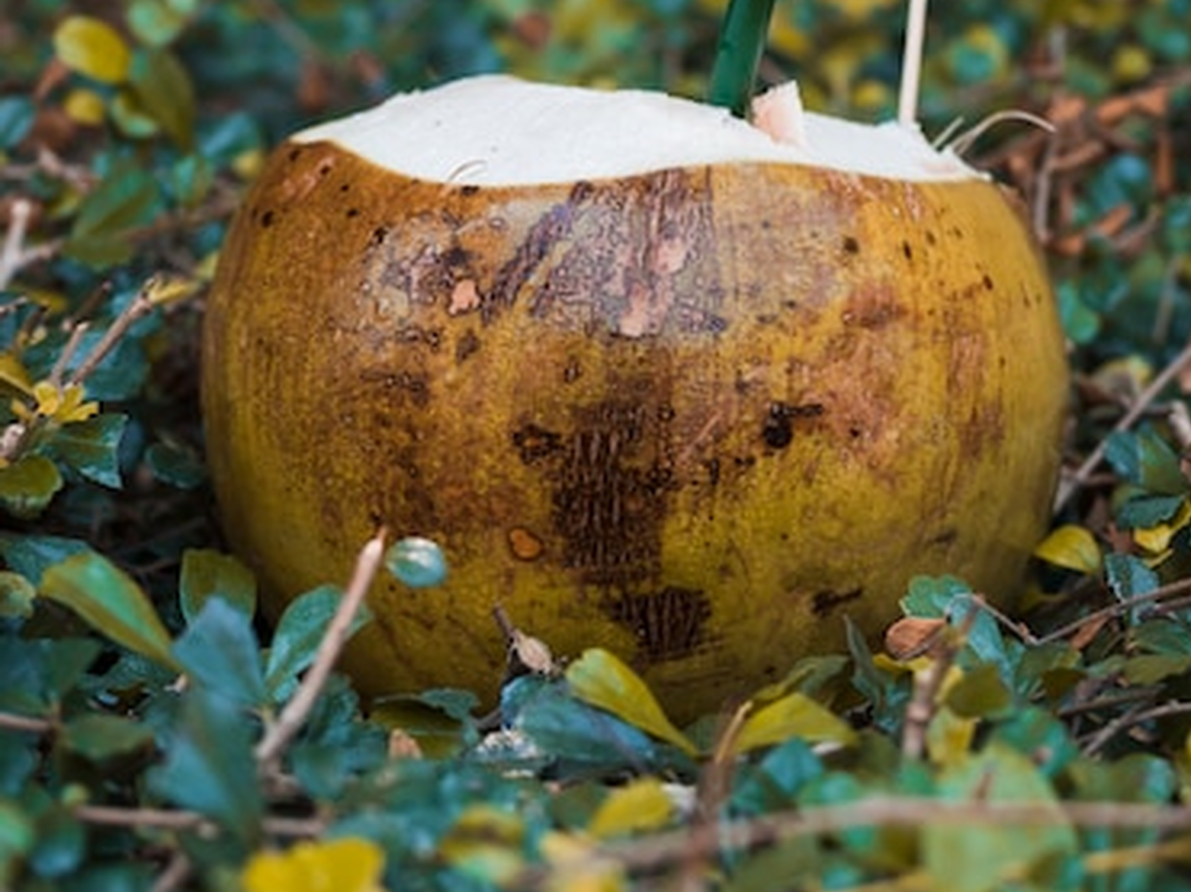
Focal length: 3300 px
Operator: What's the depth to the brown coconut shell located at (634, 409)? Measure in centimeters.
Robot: 60.7
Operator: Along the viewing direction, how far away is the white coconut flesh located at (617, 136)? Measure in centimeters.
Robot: 62.8
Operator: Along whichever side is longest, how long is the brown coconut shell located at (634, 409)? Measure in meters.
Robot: 0.160
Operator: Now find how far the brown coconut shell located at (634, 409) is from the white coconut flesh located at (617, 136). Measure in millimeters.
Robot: 56
